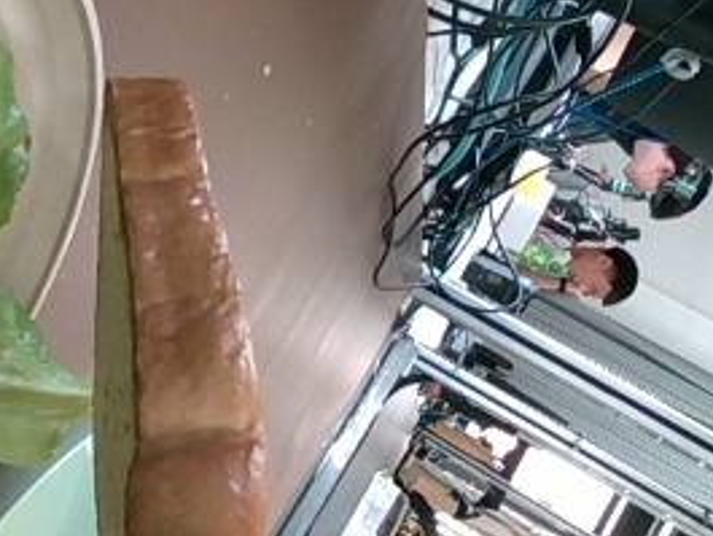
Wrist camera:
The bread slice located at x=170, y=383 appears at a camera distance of 13.8 cm.
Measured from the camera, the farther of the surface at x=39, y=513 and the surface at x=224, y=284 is the surface at x=39, y=513.
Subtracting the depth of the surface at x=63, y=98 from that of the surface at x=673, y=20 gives 67.1 cm.
